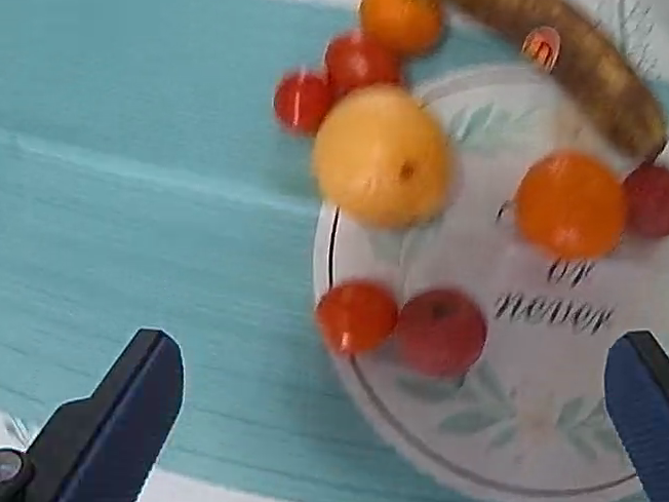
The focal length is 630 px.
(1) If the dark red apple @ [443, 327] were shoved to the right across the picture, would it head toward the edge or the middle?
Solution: the edge
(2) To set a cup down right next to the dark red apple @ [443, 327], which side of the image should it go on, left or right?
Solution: right
